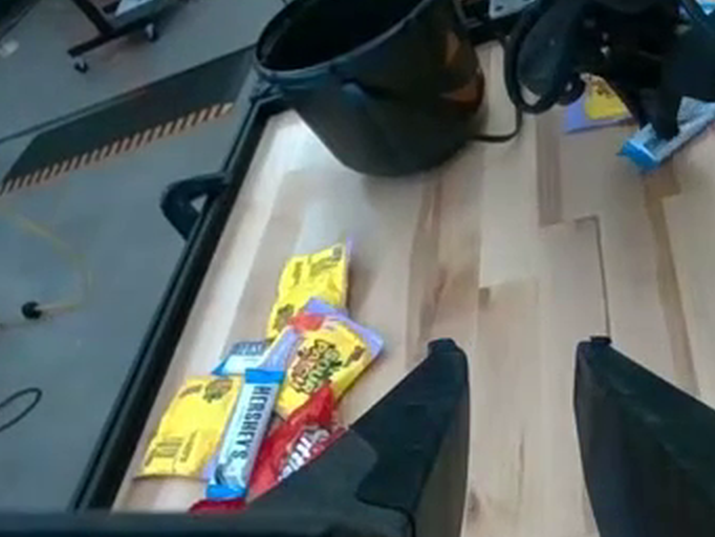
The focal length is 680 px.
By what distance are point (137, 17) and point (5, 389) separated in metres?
2.558

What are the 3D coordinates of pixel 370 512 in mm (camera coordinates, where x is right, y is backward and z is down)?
(1, -58, 20)

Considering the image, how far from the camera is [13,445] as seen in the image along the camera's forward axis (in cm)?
216.5

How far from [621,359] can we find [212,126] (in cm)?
298.7

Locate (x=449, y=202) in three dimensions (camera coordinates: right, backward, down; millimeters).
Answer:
(75, -539, -53)

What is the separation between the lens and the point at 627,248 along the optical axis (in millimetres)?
420

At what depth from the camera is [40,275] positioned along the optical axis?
281.1 centimetres

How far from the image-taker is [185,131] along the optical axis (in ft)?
9.989

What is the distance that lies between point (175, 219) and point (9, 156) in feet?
11.825

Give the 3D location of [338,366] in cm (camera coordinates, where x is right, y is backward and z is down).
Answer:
(-1.1, -47.1, 6.6)

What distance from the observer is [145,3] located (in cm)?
412.2

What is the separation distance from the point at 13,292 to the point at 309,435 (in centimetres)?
271.4

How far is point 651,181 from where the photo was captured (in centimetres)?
44.5

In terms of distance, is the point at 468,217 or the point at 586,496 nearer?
the point at 586,496

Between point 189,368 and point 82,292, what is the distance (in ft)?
7.092

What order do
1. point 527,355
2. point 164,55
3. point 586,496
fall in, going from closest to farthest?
1. point 586,496
2. point 527,355
3. point 164,55

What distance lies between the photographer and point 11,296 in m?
2.815

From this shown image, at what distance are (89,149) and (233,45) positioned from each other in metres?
0.851

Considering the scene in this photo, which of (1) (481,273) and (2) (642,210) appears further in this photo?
(1) (481,273)

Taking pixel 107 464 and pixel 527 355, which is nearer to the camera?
pixel 527 355

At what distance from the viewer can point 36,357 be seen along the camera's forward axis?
243.0 centimetres

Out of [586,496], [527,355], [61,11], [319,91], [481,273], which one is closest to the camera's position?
[586,496]

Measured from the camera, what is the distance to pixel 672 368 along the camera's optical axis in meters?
0.354
